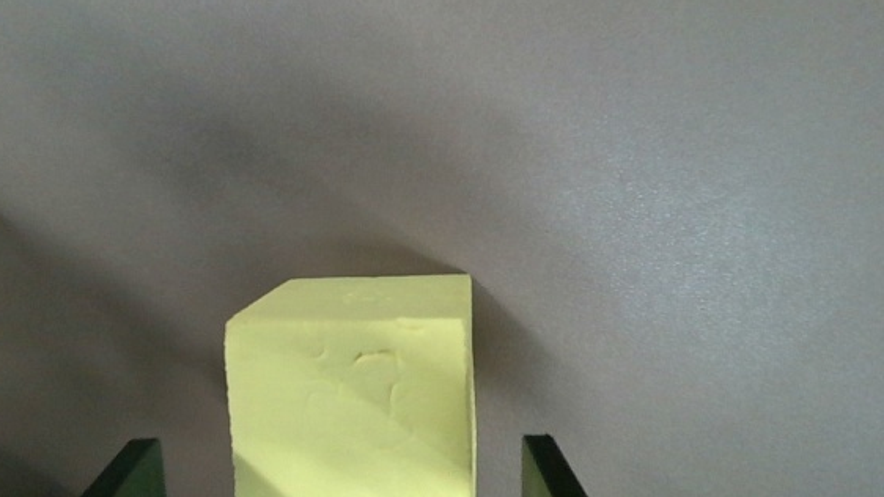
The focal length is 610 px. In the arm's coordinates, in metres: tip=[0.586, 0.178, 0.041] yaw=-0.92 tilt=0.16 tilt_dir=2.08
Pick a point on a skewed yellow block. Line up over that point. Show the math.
Skewed yellow block: at (351, 386)
Where the gripper would land: (343, 444)
Gap right in the picture ≈ 0.005 m
Gap up in the picture ≈ 0.019 m
Picture right, in the arm's axes = (cos(yaw), sin(yaw)) = (cos(-0.92), sin(-0.92)) = (0.606, -0.796)
Picture up, in the arm's axes = (-sin(yaw), cos(yaw)) = (0.796, 0.606)
Move = gap right × picture right + gap up × picture up = 0.005 × (0.606, -0.796) + 0.019 × (0.796, 0.606) = (0.018, 0.008) m
Target = tip + move = (0.586, 0.178) + (0.018, 0.008) = (0.604, 0.186) m
Length of the move = √(0.018² + 0.008²) = 0.01970 m
Lined up already (within 0.02 m)? 0.01970 < 0.02, so yes
